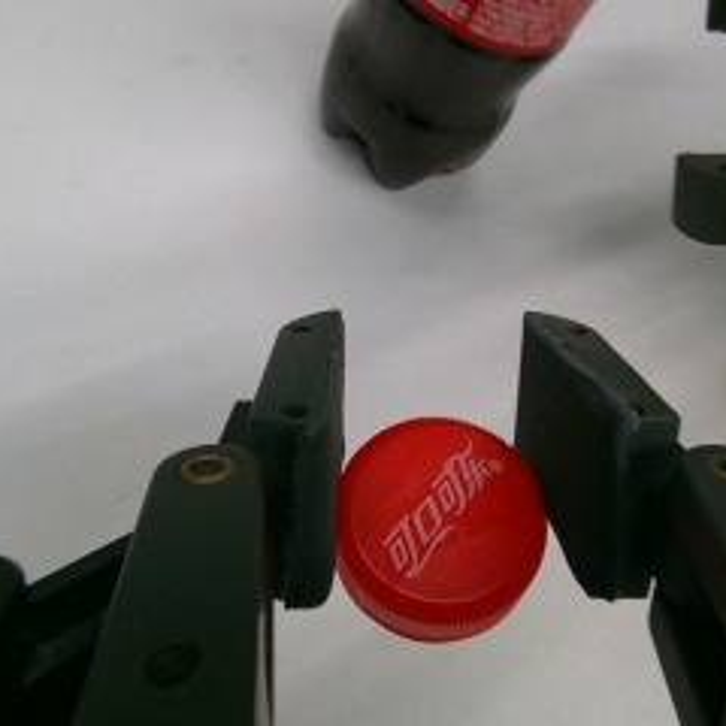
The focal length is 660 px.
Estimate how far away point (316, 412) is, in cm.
8.2
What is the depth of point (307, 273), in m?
0.199
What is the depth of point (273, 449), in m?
0.081
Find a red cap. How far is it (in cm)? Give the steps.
Location: (437, 530)
Edges: (441, 418), (441, 639)
Size in the image = 639 - 418 = 221 px
True size ~ 3.0 cm
Depth = focal length * true size / size in the image = 660 * 3.0 / 221 = 9.0 cm
